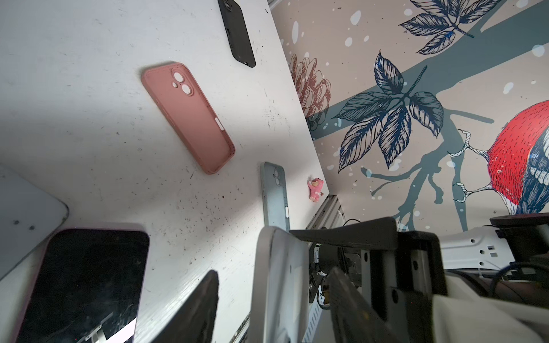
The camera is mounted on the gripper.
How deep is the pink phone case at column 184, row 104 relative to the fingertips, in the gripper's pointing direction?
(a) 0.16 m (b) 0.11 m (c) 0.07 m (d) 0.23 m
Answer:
(d)
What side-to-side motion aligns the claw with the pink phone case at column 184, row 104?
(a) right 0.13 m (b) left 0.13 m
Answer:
(b)
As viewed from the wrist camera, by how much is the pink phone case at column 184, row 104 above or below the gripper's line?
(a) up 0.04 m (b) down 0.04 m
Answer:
(a)
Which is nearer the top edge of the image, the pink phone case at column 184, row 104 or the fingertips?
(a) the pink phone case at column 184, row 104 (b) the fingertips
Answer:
(a)
